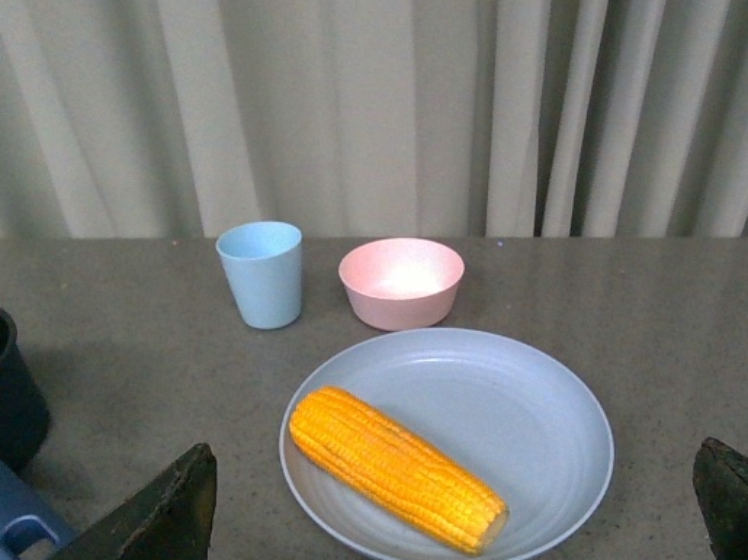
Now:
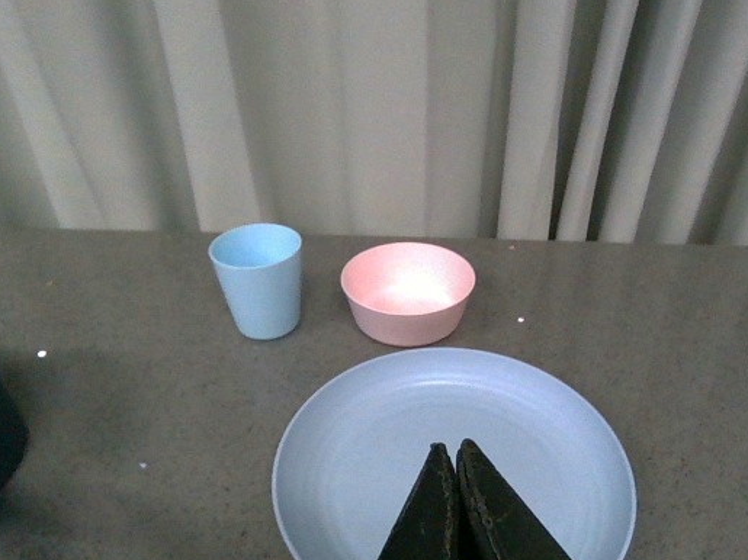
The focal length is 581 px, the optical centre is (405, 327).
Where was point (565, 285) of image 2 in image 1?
[550, 275]
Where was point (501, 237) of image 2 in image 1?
[489, 235]
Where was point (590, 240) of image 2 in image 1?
[573, 235]
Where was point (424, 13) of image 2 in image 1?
[410, 26]
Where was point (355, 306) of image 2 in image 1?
[352, 295]
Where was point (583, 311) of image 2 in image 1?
[567, 297]
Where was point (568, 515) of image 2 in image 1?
[553, 470]
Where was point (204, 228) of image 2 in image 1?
[208, 234]
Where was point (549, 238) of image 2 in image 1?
[535, 235]
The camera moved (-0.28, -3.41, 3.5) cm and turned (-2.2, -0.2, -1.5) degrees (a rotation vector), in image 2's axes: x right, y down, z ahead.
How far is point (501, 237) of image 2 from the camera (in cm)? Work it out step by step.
In image 1: (489, 235)
Lens distortion: small
Corrected for the turn = (489, 235) rotated by (2.2, 0.2, 1.5) degrees = (494, 214)
Shift in y = 214 - 237 = -23 px
Pixels from centre = 214 - 327 = -113 px
Depth = (focal length * move down - pixels from centre * move ahead) / shift = (581 * (-3.41) - (-113) * 3.5) / (-23) = (-1981.21 - (-395.5)) / (-23) = -1585.71 / (-23) = 68.9 cm
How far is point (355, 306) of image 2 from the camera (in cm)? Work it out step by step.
In image 1: (352, 295)
Lens distortion: small
Corrected for the turn = (352, 295) rotated by (2.2, 0.2, 1.5) degrees = (355, 271)
Shift in y = 271 - 306 = -35 px
Pixels from centre = 271 - 327 = -56 px
Depth = (focal length * move down - pixels from centre * move ahead) / shift = (581 * (-3.41) - (-56) * 3.5) / (-35) = (-1981.21 - (-196)) / (-35) = -1785.21 / (-35) = 51.0 cm
